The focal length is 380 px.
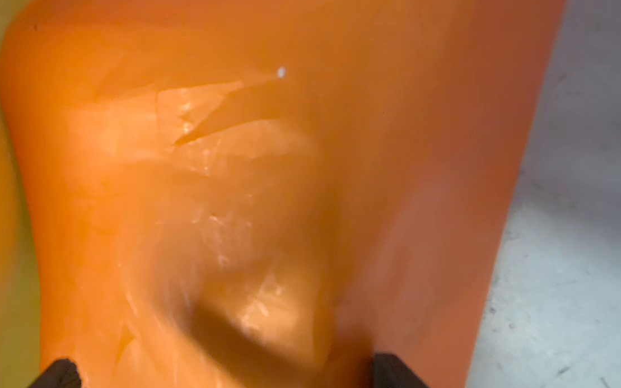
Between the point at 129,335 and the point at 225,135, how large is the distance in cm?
6.0

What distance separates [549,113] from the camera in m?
0.14

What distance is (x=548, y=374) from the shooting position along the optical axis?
16.2cm

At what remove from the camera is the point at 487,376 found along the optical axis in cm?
17.2

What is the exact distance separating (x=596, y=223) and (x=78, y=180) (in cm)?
15.9

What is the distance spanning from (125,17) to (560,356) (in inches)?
6.85

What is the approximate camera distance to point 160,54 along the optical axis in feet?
0.26

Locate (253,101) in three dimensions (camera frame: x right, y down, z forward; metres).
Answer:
(-0.013, -0.019, 0.080)

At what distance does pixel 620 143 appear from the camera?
0.14m

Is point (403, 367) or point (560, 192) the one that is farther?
point (560, 192)

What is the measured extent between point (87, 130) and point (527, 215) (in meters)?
0.15

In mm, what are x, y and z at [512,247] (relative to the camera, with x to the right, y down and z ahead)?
(69, 17, 158)

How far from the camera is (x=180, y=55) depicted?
0.257 feet

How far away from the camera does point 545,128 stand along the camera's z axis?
14.5 centimetres

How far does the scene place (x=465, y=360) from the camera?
0.561ft

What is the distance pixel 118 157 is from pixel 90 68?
0.070 feet

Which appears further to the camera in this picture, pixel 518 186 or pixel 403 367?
pixel 518 186

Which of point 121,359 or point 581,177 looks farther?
point 581,177

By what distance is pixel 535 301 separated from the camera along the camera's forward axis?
0.16m

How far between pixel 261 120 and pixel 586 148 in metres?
0.11

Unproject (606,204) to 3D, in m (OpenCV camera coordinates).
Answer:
(0.088, 0.002, 0.143)
